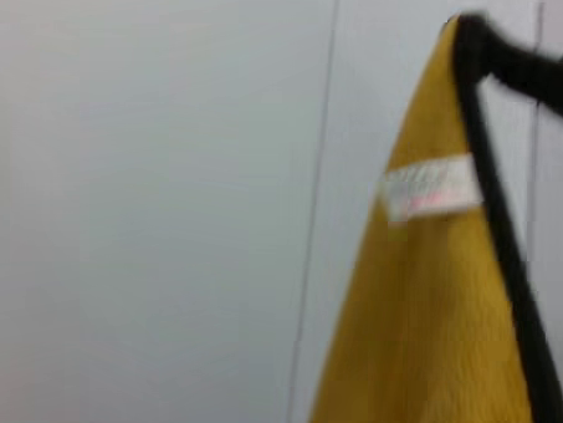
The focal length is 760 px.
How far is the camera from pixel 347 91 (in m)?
0.75

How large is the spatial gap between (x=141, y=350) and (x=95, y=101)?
0.18m

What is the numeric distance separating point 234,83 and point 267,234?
130 millimetres

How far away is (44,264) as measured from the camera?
49.0 cm

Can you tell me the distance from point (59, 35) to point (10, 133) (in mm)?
84

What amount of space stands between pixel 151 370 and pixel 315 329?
0.595ft

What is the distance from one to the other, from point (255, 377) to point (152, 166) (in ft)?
0.62

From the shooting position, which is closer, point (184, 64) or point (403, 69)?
point (184, 64)

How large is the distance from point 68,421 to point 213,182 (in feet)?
0.72

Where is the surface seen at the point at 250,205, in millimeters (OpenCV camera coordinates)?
(-26, -5, 635)

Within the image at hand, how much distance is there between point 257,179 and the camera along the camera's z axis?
2.122ft

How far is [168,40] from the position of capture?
596 mm

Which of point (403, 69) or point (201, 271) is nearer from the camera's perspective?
point (201, 271)

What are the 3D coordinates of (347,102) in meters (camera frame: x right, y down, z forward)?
(0.064, -0.106, 0.750)

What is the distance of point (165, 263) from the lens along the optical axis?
1.844 ft

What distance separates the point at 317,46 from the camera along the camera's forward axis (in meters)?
0.73

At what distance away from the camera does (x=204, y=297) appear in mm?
584

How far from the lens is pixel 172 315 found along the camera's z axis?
559mm

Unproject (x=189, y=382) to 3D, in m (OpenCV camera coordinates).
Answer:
(-0.069, 0.129, 0.561)

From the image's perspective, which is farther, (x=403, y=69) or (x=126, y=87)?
(x=403, y=69)

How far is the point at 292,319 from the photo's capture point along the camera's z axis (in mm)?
652
